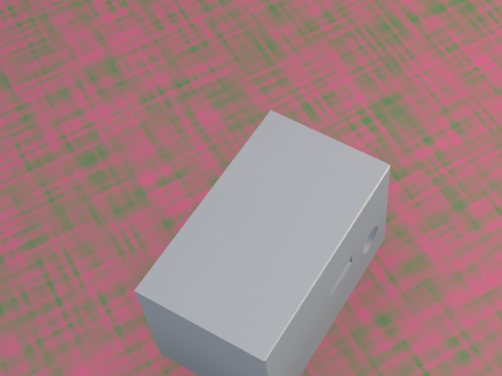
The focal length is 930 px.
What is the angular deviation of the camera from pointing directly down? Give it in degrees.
33 deg
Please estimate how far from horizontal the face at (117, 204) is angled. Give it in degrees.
0 deg
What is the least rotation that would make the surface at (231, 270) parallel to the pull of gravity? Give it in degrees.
90 deg
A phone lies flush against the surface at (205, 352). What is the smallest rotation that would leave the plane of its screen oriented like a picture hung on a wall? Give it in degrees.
0 deg
